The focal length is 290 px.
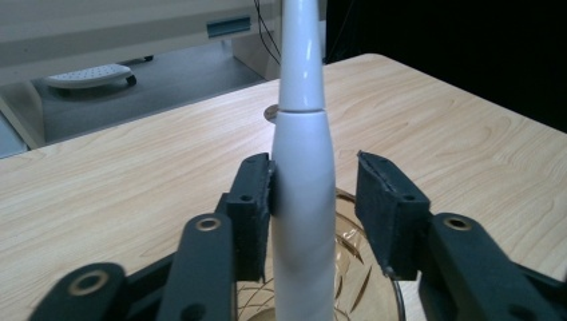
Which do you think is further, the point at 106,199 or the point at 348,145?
the point at 348,145

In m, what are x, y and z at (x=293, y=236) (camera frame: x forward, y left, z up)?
(0.092, -0.003, -0.024)

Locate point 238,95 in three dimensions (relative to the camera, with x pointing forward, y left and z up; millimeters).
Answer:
(391, 61, 88)

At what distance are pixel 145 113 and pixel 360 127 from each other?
1424mm

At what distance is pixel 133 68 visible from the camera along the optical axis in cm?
186.2

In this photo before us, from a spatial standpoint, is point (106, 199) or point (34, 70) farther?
point (34, 70)

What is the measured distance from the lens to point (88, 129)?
4.539ft

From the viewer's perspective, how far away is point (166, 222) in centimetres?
23.5

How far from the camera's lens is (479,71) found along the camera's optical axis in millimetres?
997

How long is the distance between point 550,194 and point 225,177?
0.975 ft

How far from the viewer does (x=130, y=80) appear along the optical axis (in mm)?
1746

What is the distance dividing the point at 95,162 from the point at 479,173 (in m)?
0.38

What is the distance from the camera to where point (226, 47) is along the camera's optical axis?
2129 mm

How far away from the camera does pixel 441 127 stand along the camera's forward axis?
33.8cm

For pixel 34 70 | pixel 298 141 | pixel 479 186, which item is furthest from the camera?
pixel 34 70

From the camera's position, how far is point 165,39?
1.22 m

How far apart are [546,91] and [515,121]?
704mm
